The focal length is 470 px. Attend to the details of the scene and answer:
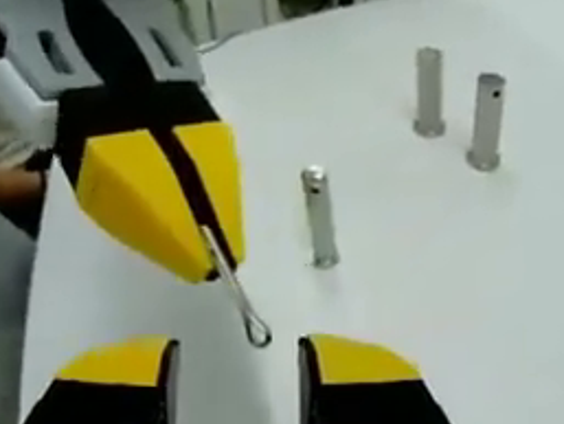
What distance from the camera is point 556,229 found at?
0.255 meters

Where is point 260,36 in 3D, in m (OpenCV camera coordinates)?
(-0.024, -0.212, 0.535)

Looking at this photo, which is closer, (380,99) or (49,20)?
(49,20)

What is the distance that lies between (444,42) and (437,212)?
0.257 meters

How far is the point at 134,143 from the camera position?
12.5 cm

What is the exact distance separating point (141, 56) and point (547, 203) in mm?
260

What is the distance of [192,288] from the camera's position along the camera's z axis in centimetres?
27.1

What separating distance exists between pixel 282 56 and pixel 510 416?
1.363ft

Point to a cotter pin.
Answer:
(246, 308)

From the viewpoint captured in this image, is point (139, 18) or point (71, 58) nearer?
point (71, 58)

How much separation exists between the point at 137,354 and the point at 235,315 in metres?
0.156

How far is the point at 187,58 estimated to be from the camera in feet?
0.548

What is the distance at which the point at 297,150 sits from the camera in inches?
14.02

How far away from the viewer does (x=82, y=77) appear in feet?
0.435

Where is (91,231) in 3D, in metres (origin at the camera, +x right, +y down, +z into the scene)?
(-0.138, 0.018, 0.320)

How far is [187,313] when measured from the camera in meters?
0.258

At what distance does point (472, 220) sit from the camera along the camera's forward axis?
27.5 cm

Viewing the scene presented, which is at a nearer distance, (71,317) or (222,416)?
(222,416)
